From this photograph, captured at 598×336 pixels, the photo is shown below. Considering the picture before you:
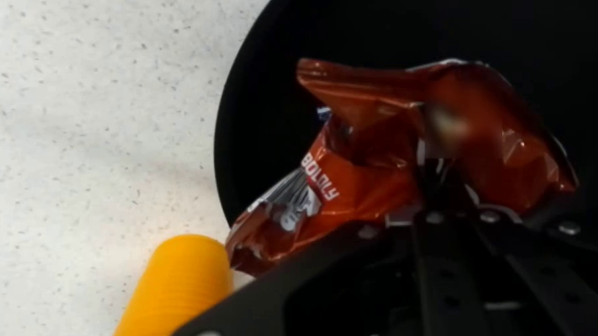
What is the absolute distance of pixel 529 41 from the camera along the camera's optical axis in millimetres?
266

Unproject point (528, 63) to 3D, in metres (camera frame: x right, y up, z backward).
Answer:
(0.137, 0.062, -0.274)

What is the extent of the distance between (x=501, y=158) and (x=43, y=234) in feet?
1.01

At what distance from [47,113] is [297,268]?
0.24 metres

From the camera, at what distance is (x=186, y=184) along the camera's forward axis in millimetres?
322

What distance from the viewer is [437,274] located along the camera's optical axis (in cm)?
9.3

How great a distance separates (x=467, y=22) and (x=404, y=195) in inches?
6.13

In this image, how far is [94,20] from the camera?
0.26m

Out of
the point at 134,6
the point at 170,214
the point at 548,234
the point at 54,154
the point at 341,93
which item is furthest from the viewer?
the point at 170,214

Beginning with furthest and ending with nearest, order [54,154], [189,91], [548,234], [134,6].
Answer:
[54,154], [189,91], [134,6], [548,234]

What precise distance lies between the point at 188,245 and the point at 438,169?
22.9 cm

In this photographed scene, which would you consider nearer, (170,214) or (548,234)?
(548,234)

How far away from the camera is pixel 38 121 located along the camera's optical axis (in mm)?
293

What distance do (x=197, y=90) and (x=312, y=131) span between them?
71 millimetres

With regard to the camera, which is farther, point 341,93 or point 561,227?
point 341,93

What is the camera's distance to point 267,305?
0.10 m

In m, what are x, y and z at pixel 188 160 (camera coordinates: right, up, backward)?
(-0.068, 0.005, -0.312)

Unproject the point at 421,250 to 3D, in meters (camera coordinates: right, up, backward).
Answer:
(0.027, -0.018, -0.104)

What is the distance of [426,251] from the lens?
103 millimetres

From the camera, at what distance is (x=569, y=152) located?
30.7cm

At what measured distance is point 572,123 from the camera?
0.29 meters

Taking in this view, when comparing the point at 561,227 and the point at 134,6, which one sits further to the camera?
the point at 134,6
